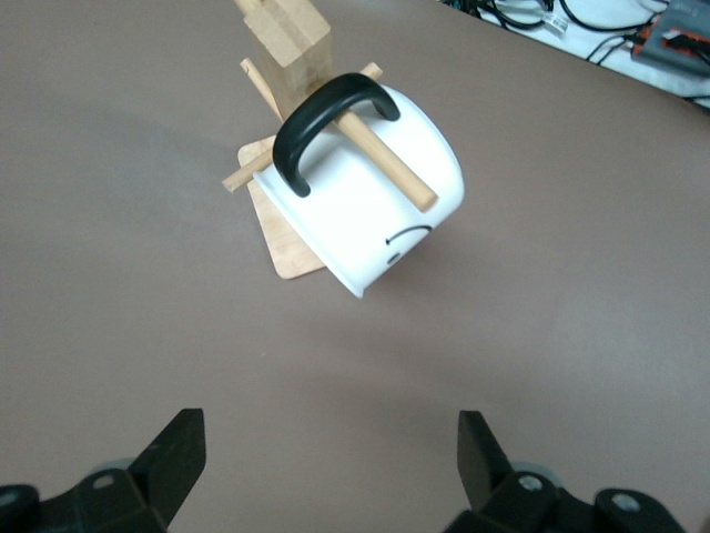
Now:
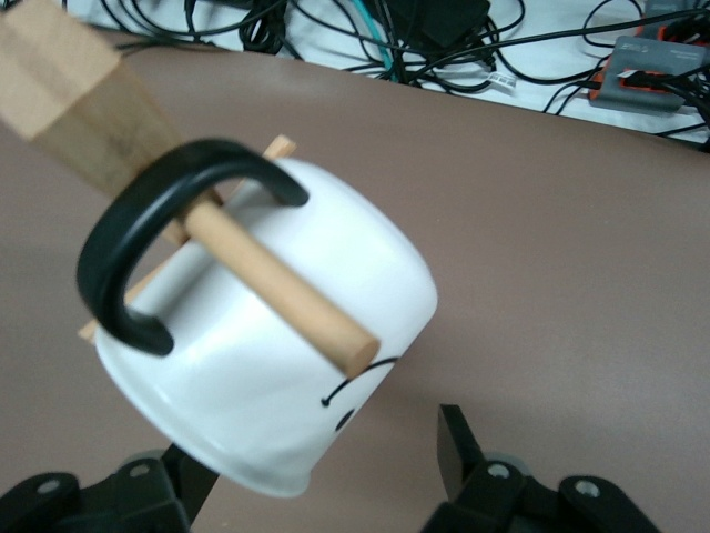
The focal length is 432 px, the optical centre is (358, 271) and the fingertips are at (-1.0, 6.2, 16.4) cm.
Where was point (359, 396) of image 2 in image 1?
[404, 245]
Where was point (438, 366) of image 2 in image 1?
[445, 267]
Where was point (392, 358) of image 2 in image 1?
[427, 227]
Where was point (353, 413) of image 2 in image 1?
[398, 256]
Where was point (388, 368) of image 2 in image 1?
[423, 233]
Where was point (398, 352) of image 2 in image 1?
[431, 224]
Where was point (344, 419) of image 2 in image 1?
[393, 257]
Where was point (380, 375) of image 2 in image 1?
[418, 235]
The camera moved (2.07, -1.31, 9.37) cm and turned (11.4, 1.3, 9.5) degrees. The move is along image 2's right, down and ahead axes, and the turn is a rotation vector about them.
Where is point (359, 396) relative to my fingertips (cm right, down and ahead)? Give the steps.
Same point in image 1: (404, 245)
Lens distortion: small
With the camera's turn undone = (404, 245) rotated by (-11.4, -1.3, -9.5) degrees = (397, 324)
Disparity in y = 324 − 396 = -72 px
Pixels from centre = 324 − 271 = 53 px
Depth = (focal length × move down − pixels from centre × move ahead) / disparity = (432 × (-1.31) − 53 × 9.37) / (-72) = (-565.92 − 496.61) / (-72) = -1062.53 / (-72) = 14.8 cm
Right of the camera = (x − centre x) × depth / focal length = (359 − 358) × 14.8 / 432 = 0.0 cm
Down from the camera = (y − centre y) × depth / focal length = (396 − 271) × 14.8 / 432 = 4.3 cm
From the fingertips = (right, down, depth) − fingertips = (0.0, 4.3, 14.8) − (-1.0, 6.2, 16.4) = (1.0, -1.9, -1.6) cm
Would the fingertips close on that exact spot? no
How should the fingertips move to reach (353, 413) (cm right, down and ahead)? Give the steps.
Same point in image 1: (398, 256)
Lens distortion: small
With the camera's turn undone = (398, 256) rotated by (-11.4, -1.3, -9.5) degrees = (393, 336)
Disparity in y = 336 − 413 = -77 px
Pixels from centre = 336 − 271 = 65 px
Depth = (focal length × move down − pixels from centre × move ahead) / disparity = (432 × (-1.31) − 65 × 9.37) / (-77) = (-565.92 − 609.05) / (-77) = -1174.97 / (-77) = 15.3 cm
Right of the camera = (x − centre x) × depth / focal length = (353 − 358) × 15.3 / 432 = -0.2 cm
Down from the camera = (y − centre y) × depth / focal length = (413 − 271) × 15.3 / 432 = 5.0 cm
From the fingertips = (right, down, depth) − fingertips = (-0.2, 5.0, 15.3) − (-1.0, 6.2, 16.4) = (0.8, -1.2, -1.1) cm
Would the fingertips close on that exact spot? maybe
